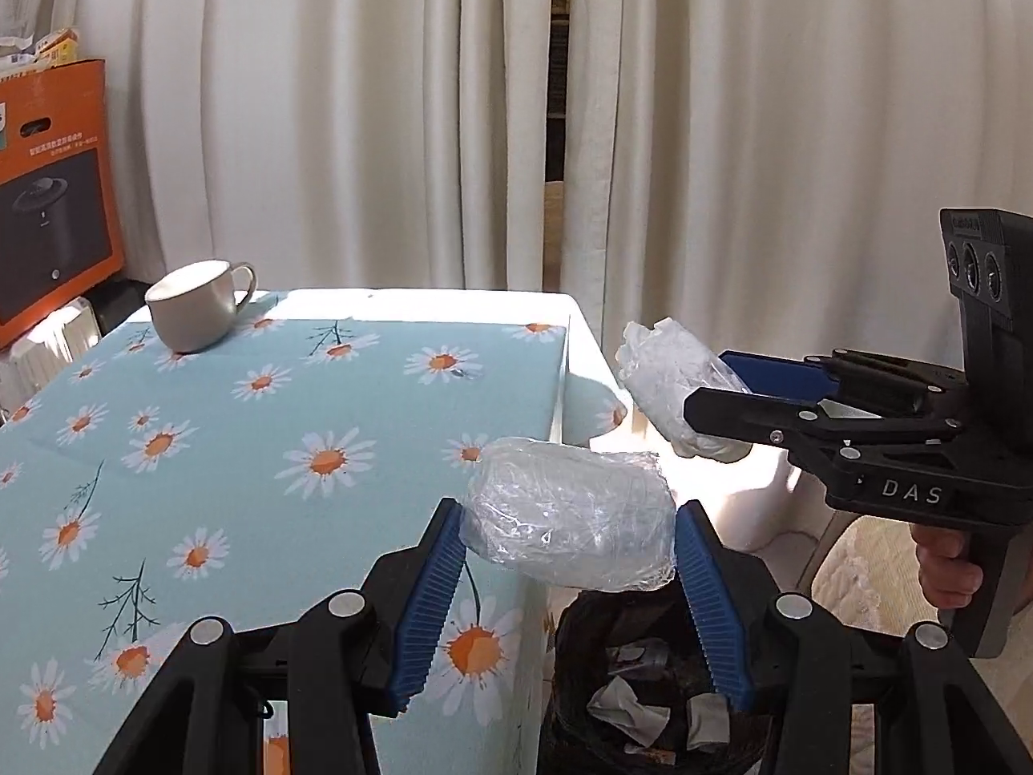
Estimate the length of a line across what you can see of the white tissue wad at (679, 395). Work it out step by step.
Real span ~ 4.1 cm
Edge pixels: (649, 420), (722, 361)
Span in pixels = sqrt((722 - 649)**2 + (420 - 361)**2) = 94 px
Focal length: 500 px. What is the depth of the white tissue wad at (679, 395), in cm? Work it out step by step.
Distance from the camera = focal length * real span / span in pixels = 500 * 4.1 / 94 = 21.8 cm
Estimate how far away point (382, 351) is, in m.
0.401
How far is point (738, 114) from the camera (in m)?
0.683
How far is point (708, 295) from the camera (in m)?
0.835
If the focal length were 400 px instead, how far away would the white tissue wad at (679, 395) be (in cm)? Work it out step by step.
Distance from the camera = focal length * real span / span in pixels = 400 * 4.1 / 94 = 17.4 cm
